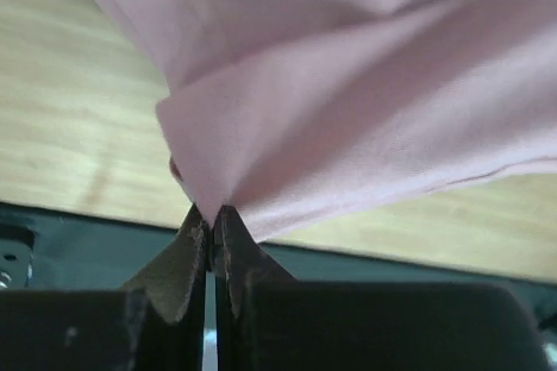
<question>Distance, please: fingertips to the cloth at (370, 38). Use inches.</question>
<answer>3.0 inches</answer>
